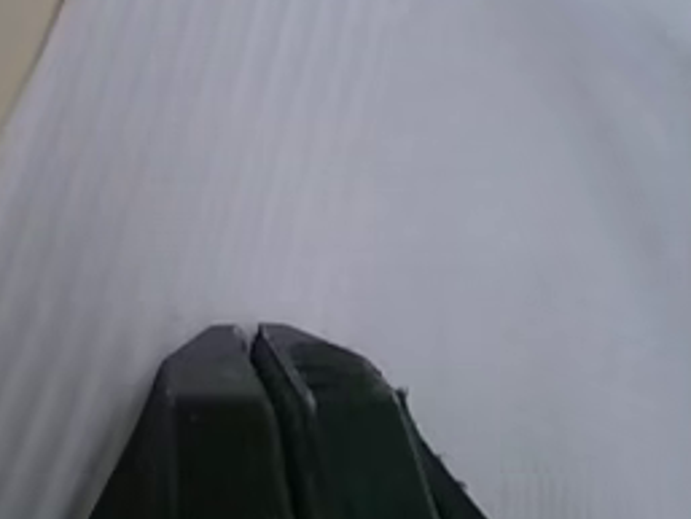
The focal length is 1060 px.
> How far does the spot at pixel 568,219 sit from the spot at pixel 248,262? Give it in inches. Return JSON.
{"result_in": 1.5}
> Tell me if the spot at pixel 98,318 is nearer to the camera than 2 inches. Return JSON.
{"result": false}
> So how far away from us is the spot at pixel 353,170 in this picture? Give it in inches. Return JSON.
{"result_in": 4.5}
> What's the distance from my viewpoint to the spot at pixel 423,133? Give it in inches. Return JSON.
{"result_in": 4.8}
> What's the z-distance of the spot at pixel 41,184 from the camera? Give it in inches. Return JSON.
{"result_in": 4.0}
